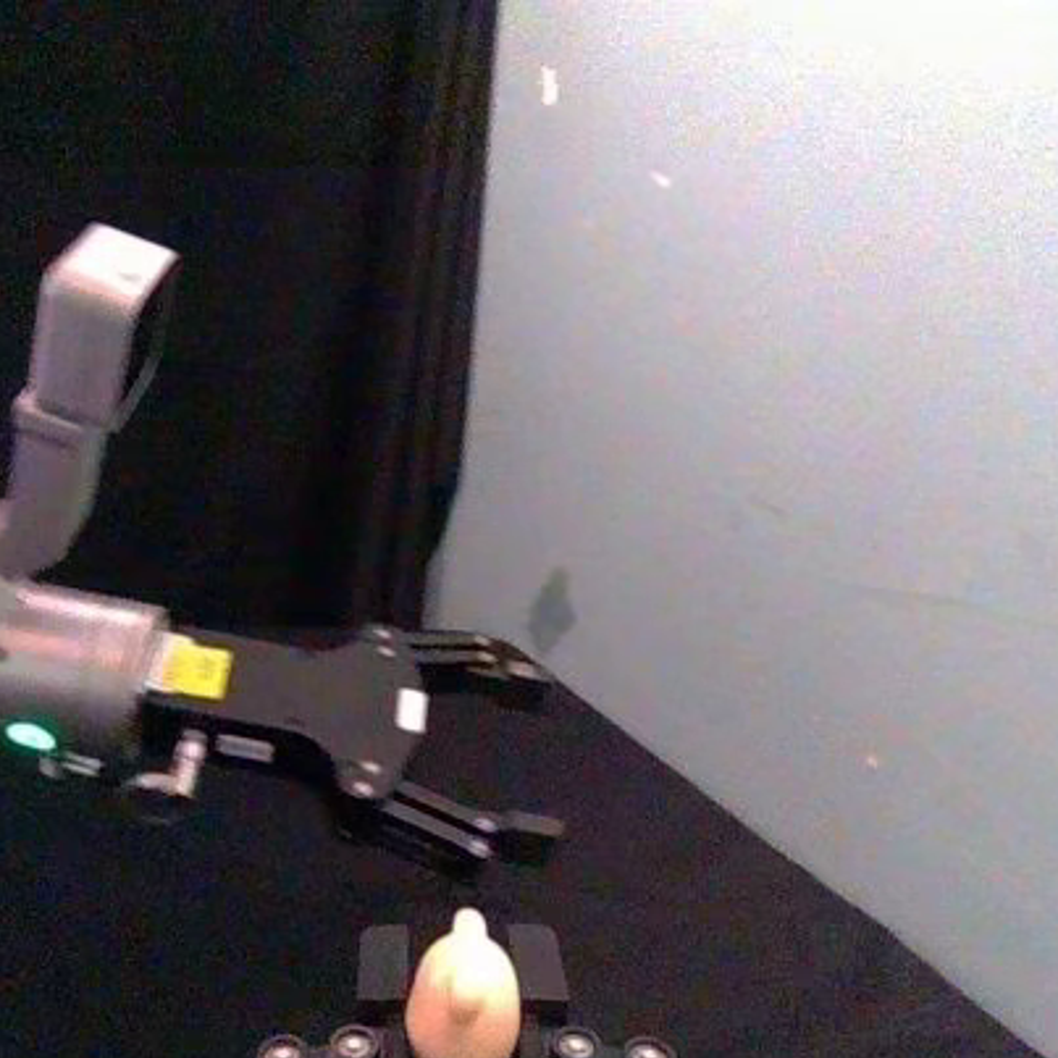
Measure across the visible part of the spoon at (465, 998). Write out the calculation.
Physical span ≈ 1.5 cm
Edge pixels: (408, 998), (521, 998)
Span in the image = 521 − 408 = 113 px
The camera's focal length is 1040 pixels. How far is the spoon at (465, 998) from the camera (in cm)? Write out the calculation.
Distance from the camera = focal length × physical span ÷ span in the image = 1040 × 1.5 ÷ 113 = 13.8 cm
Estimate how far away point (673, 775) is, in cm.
67.0
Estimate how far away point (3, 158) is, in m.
0.816
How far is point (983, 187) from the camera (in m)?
0.476
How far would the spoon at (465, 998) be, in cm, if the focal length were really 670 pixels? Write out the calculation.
Distance from the camera = focal length × physical span ÷ span in the image = 670 × 1.5 ÷ 113 = 8.9 cm
